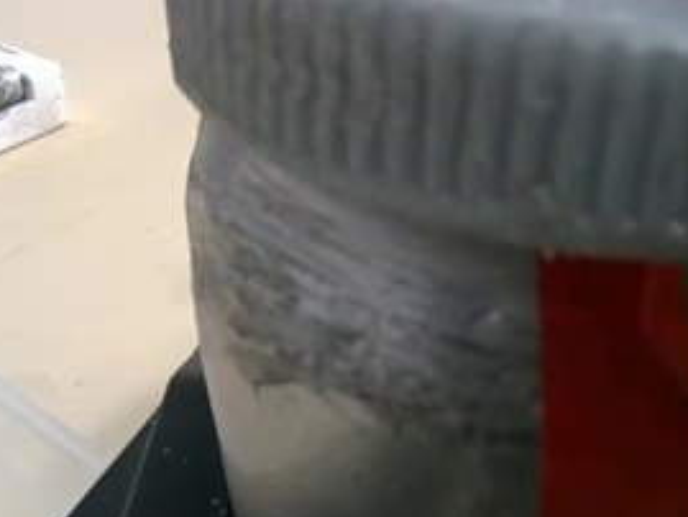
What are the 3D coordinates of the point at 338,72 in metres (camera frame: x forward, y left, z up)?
(0.052, 0.000, 0.010)

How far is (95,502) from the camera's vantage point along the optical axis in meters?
0.068

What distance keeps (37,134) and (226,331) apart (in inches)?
14.99

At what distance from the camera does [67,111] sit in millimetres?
444

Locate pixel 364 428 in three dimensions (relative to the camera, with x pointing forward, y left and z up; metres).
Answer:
(0.054, -0.001, -0.009)

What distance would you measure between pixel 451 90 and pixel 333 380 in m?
0.017

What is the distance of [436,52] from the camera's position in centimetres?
5.1

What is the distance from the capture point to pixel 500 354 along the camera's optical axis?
5.2 cm

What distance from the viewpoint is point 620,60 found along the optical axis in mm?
50

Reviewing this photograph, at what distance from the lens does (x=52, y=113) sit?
0.418 metres

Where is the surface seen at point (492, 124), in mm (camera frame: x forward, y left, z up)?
(51, -8, 7)

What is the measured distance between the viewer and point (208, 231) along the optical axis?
0.193 ft

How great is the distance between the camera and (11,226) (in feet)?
1.199

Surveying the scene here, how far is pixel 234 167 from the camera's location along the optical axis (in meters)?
0.057
